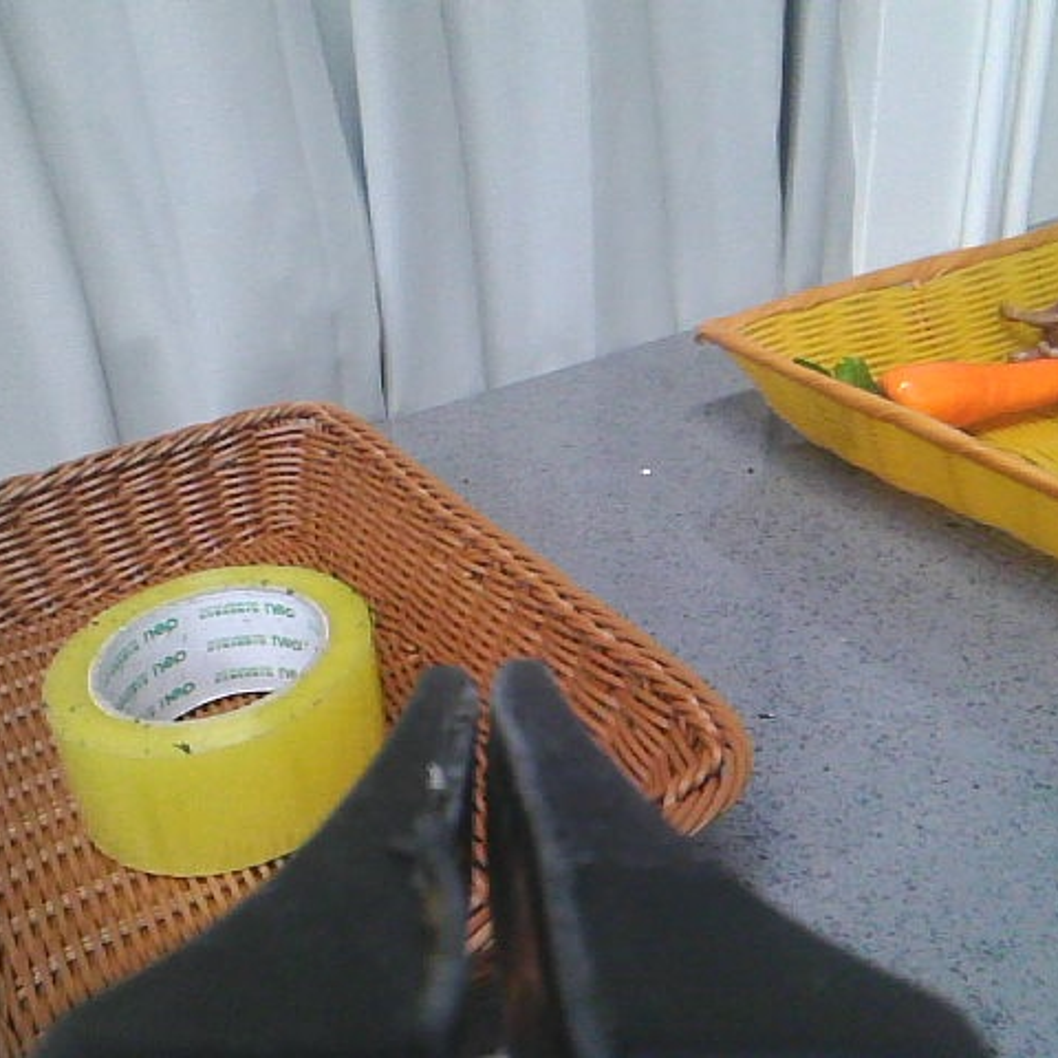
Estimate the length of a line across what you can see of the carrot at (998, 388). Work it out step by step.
True span ~ 2.9 cm
Edge pixels: (997, 364), (1000, 417)
Apparent span = sqrt((1000 - 997)**2 + (417 - 364)**2) = 53 px
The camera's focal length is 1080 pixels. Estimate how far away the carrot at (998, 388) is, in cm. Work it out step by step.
Distance = focal length * true span / apparent span = 1080 * 2.9 / 53 = 59.1 cm
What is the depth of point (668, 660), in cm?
34.1
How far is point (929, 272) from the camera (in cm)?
65.3
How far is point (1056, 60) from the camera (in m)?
0.854
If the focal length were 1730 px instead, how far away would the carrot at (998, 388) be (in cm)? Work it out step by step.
Distance = focal length * true span / apparent span = 1730 * 2.9 / 53 = 94.7 cm
